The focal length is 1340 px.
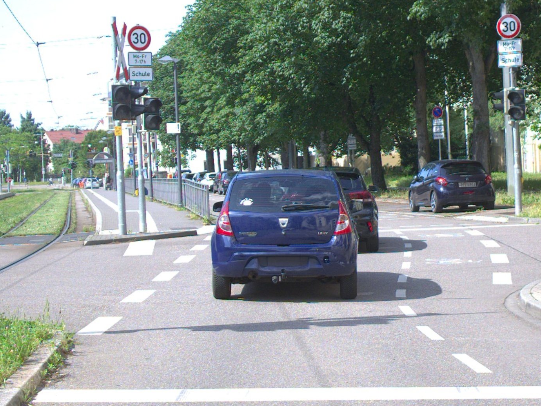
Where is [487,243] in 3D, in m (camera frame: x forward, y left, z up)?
(23.61, -3.83, -0.70)

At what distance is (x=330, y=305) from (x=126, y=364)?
458cm

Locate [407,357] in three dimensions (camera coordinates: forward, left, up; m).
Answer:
(10.96, -1.12, -1.26)

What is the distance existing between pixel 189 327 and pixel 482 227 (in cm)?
1640

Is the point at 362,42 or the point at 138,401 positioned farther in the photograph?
the point at 362,42

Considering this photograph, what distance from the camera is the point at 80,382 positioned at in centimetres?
957

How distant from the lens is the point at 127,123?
28056 millimetres

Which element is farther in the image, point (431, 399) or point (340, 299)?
point (340, 299)

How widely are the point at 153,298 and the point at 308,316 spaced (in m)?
2.51

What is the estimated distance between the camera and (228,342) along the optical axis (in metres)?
11.7

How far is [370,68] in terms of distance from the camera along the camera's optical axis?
54112mm

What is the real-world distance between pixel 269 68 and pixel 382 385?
46942mm

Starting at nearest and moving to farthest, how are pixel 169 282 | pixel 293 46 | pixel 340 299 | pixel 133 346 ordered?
1. pixel 133 346
2. pixel 340 299
3. pixel 169 282
4. pixel 293 46

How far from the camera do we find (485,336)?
39.7ft

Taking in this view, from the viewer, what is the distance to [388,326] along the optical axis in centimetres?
1300

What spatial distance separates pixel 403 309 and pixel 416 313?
1.29ft

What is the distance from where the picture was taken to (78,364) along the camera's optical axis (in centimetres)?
1044

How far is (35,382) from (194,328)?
3742 millimetres

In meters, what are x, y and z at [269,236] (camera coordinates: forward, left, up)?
(15.13, 0.01, -0.38)

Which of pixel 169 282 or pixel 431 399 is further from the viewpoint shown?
pixel 169 282

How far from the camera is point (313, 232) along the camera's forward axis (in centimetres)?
1511

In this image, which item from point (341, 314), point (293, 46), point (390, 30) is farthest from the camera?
point (293, 46)

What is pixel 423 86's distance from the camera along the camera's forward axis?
52.3 meters
